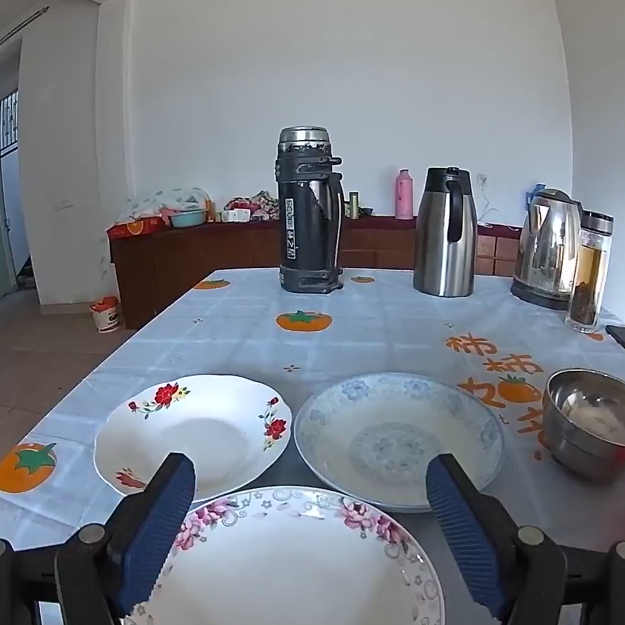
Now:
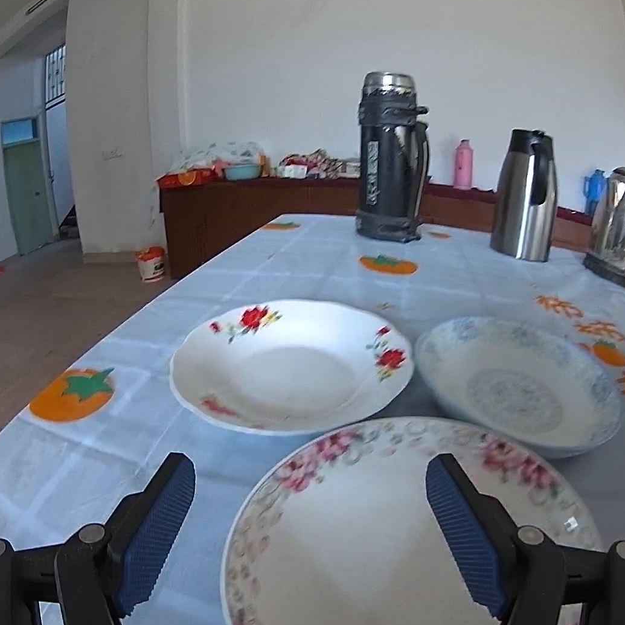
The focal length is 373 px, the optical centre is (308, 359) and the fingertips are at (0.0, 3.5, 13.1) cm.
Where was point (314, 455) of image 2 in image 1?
[196, 521]
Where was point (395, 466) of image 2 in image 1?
[267, 527]
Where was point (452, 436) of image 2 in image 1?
[314, 500]
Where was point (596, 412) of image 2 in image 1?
[479, 460]
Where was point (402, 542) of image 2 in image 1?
[276, 591]
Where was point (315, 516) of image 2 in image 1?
[199, 569]
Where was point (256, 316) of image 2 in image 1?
[168, 392]
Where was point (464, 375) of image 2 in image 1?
[350, 434]
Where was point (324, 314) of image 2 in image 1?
[226, 387]
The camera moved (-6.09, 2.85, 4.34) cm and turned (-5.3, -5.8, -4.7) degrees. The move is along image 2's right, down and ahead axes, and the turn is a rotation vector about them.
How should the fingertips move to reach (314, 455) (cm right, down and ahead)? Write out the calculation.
In image 1: (196, 521)
Lens distortion: too large to triangulate
Estimated depth ≈ 18.9 cm
Right of the camera = (x - centre x) * depth / focal length = (314 - 308) * 18.9 / 373 = 0.3 cm
Down from the camera = (y - centre y) * depth / focal length = (455 - 359) * 18.9 / 373 = 4.9 cm
Offset = (right, down, depth) - fingertips = (0.3, 4.9, 18.9) - (0.0, 3.5, 13.1) = (0.3, 1.4, 5.8) cm
Between the fingers? no
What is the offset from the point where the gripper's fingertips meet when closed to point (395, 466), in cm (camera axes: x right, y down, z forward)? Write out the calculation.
In image 1: (267, 527)
Lens distortion: too large to triangulate
Estimated depth ≈ 19.9 cm
Right of the camera ≈ 4.9 cm
Down from the camera ≈ 6.0 cm
Offset = (right, down, depth) - fingertips = (4.9, 6.0, 19.9) - (0.0, 3.5, 13.1) = (4.9, 2.5, 6.8) cm
Between the fingers? no
